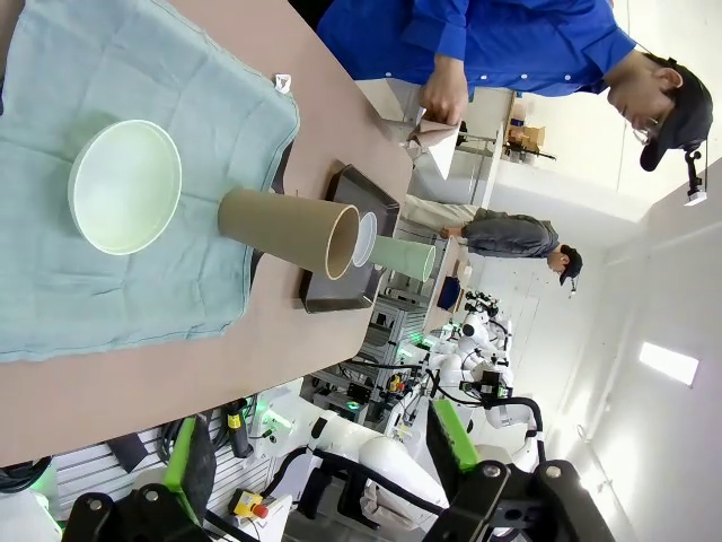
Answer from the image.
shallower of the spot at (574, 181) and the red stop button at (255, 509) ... red stop button at (255, 509)
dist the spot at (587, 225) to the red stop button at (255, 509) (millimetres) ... 4596
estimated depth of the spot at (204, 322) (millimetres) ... 494
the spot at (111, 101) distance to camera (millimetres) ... 299
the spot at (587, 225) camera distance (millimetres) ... 4231
